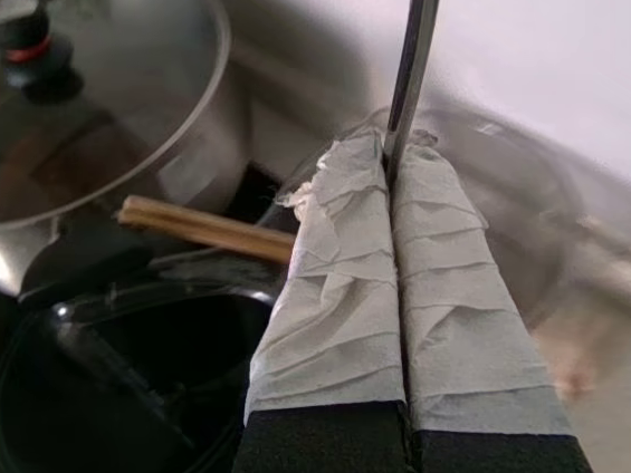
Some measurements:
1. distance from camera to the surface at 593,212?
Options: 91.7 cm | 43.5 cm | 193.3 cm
43.5 cm
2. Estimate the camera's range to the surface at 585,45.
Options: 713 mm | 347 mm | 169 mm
347 mm
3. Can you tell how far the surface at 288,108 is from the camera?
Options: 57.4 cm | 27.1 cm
57.4 cm
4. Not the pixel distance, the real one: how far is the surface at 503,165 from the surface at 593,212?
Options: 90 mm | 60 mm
60 mm
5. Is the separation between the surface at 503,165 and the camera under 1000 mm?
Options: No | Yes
Yes
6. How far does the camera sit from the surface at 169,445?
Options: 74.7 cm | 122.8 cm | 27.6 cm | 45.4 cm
45.4 cm
